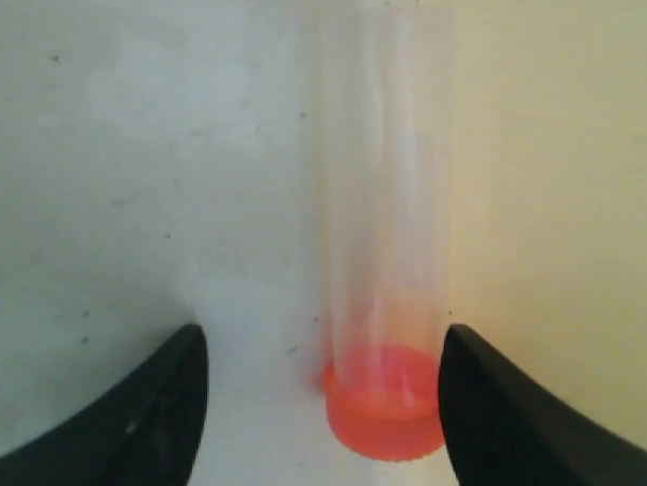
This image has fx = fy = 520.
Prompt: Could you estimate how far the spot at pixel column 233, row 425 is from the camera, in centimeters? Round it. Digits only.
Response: 13

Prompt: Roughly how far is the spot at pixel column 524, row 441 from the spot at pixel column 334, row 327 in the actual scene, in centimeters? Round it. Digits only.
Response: 6

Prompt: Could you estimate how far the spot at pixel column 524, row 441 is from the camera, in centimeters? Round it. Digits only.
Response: 8

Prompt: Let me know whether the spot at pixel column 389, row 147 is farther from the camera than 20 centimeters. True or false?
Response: False

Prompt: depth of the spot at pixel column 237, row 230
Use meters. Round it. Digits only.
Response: 0.12

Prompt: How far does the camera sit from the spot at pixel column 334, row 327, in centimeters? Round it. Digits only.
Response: 13

